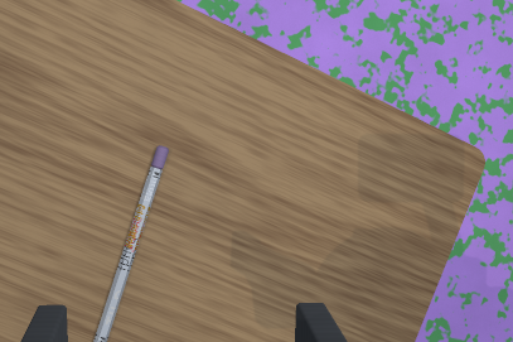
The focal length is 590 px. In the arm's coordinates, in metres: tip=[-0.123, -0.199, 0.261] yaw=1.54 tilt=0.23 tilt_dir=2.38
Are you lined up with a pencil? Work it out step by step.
Pencil: pixel (129, 251)
Spot straight below the gripper: (120, 232)
Error right in the image ≈ 0.004 m
Error up in the image ≈ -0.011 m
Image right, in the arm's axes = (cos(yaw), sin(yaw)) = (cos(1.54), sin(1.54)) = (0.031, 1.000)
Image up, in the arm's axes = (-sin(yaw), cos(yaw)) = (-1.000, 0.031)
Move = error right · image right + error up · image up = 0.004 · (0.031, 1.000) + (-0.011) · (-1.000, 0.031) = (0.011, 0.004) m
Target = tip + move = (-0.123, -0.199) + (0.011, 0.004) = (-0.112, -0.195) m
Length of the move = √(0.011² + 0.004²) = 0.012 m
Lined up (within 0.02 m)? 0.012 < 0.02, so yes
